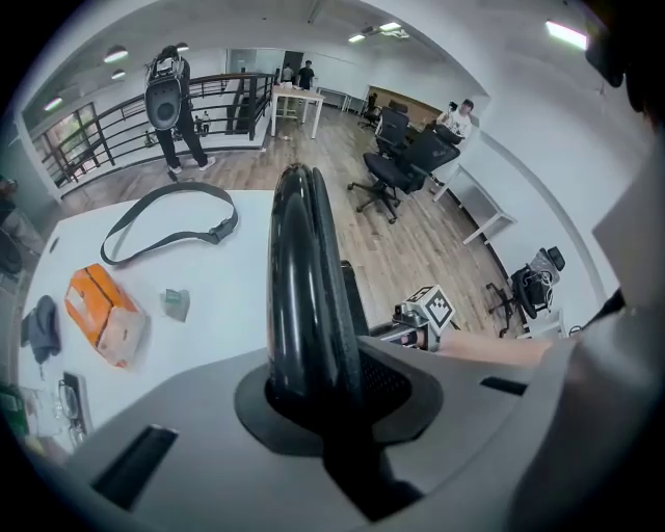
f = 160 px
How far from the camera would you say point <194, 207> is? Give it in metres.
That's 0.25 m.
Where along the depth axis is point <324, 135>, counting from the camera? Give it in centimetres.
I'd say 260 cm.
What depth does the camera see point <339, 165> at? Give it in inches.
Roughly 79 in from the viewpoint.
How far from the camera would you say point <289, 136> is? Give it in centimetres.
Maybe 224 cm.
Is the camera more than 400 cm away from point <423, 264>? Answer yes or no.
No.
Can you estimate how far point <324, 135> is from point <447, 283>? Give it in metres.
Around 3.26 m.
